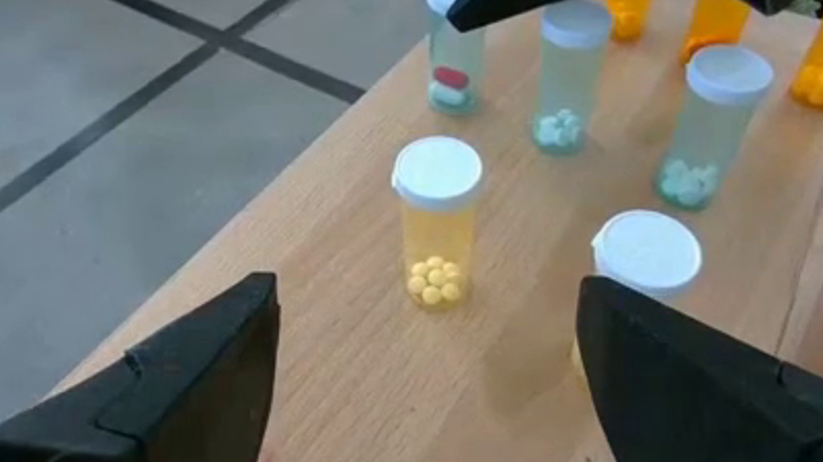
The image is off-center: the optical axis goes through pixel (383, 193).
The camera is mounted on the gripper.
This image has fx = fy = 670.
How is the white-capped translucent green medicine bottle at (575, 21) positioned relative to the gripper's fingertips? Answer with x, y, z in cm, where the camera axes are x right, y down, z forward. (6.3, -8.4, 14.1)
